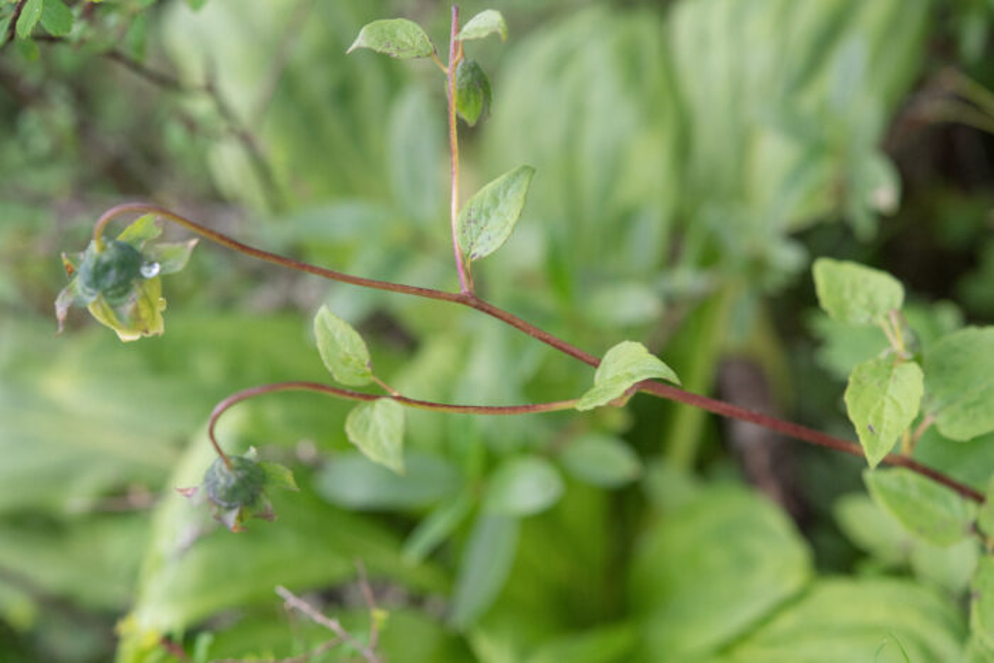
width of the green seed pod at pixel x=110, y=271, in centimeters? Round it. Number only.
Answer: 1
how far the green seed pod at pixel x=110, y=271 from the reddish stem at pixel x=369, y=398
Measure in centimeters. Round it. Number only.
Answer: 5
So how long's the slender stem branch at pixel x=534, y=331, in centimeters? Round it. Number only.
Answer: 17
